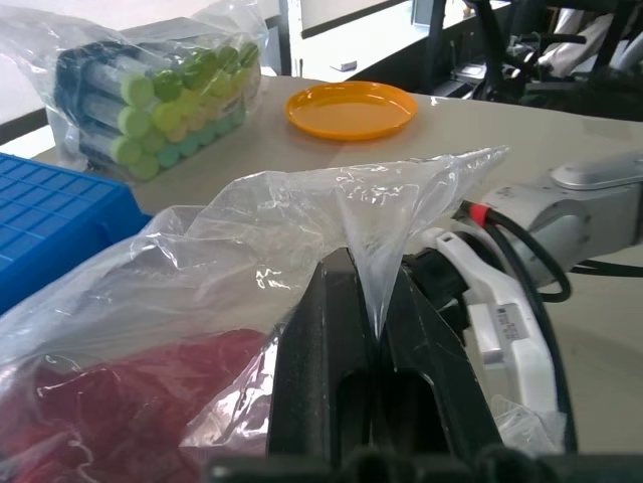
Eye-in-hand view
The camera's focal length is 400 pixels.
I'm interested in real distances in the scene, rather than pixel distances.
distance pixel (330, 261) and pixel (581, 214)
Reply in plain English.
Roughly 21.9 cm.
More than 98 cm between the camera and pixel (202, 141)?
no
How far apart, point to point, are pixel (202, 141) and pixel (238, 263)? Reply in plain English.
approx 46.6 cm
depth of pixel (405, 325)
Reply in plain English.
Roughly 6.6 cm from the viewpoint.
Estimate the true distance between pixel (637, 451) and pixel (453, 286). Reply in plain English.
Roughly 14.5 cm.
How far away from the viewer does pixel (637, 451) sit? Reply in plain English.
Close to 22.0 cm.
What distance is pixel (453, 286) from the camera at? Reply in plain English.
Approximately 20.6 cm.
